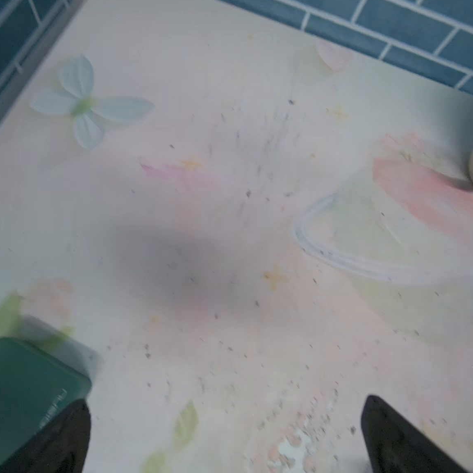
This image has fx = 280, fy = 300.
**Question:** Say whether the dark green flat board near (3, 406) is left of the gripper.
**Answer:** yes

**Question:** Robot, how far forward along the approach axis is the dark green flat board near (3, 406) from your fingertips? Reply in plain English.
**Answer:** Estimated 57 mm.

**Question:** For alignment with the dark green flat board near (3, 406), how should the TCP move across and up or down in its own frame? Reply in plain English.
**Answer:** It's 140 mm to the left and 76 mm down in the gripper's frame.

